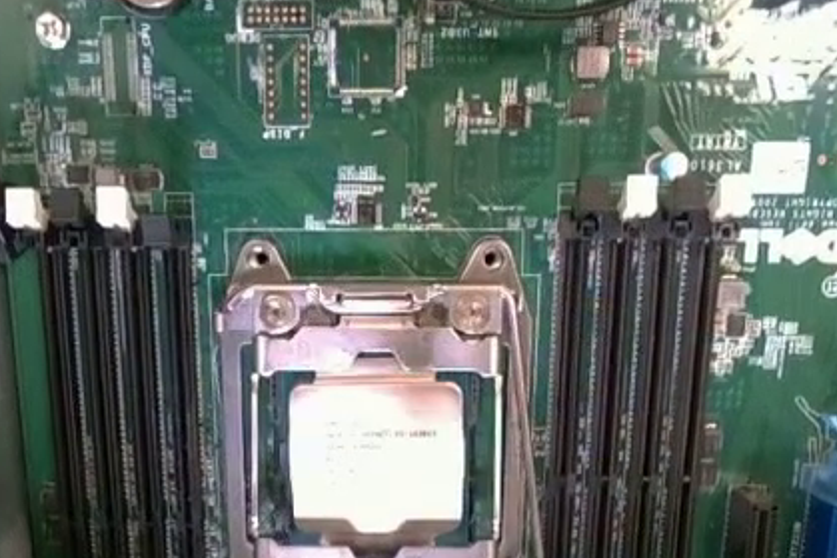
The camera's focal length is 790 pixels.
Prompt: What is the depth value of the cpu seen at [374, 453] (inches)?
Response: about 7.5in

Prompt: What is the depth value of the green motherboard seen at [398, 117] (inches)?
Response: about 7.2in

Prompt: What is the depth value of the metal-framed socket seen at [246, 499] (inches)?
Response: about 8.0in

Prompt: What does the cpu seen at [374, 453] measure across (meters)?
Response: about 0.043m

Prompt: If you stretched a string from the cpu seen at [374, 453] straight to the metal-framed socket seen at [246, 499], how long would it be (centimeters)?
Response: about 3.7cm

